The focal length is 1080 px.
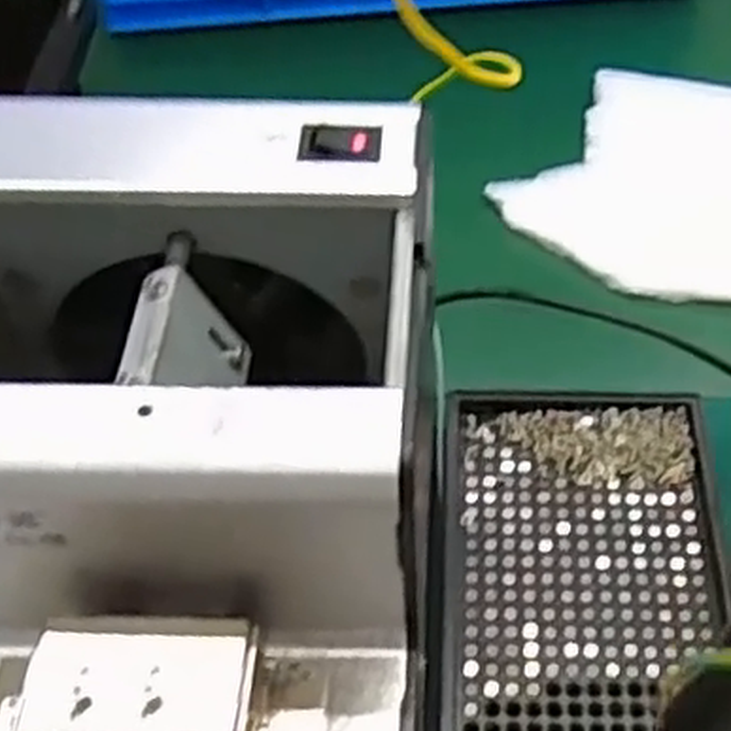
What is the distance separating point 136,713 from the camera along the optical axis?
0.767ft

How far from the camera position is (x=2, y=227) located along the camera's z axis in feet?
0.951

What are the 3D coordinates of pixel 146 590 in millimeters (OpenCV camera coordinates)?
(-52, 53, 268)

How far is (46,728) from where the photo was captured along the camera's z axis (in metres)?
0.232

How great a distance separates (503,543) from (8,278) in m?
0.170

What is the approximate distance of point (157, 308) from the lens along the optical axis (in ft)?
0.872

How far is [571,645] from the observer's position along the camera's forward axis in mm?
329

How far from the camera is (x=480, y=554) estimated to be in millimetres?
348

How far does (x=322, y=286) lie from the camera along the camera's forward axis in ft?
0.966

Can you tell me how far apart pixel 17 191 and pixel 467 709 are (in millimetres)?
189

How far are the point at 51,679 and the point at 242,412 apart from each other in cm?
7.0

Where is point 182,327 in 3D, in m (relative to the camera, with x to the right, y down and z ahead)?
(-0.044, -0.009, 0.267)

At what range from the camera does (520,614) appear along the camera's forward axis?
335mm

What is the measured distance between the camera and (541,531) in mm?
354

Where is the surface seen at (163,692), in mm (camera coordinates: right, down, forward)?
(-41, 68, 235)

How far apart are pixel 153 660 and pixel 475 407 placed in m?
0.172
